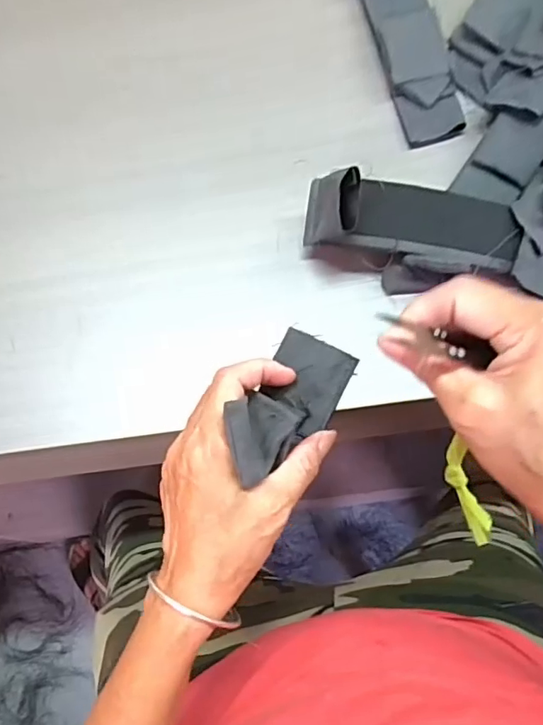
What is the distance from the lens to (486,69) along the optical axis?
49.6 cm

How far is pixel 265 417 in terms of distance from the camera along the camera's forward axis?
0.29 metres

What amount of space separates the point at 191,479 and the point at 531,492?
0.16m

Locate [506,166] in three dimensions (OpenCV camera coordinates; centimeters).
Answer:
(17.2, -13.2, 45.7)

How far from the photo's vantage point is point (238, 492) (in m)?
0.26

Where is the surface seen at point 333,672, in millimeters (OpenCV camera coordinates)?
(38, 188, 289)

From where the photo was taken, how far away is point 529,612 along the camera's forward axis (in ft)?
1.42

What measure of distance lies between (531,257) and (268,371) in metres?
0.23

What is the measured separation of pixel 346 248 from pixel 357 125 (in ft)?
0.42

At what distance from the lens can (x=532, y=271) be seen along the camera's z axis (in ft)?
1.38

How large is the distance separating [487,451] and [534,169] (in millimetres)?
285

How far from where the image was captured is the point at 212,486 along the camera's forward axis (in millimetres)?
257

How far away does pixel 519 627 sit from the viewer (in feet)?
1.35

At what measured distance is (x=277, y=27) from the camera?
63.4cm

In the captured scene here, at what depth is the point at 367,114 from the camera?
506mm

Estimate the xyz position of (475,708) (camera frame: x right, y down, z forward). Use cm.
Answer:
(10.9, 18.5, 25.4)
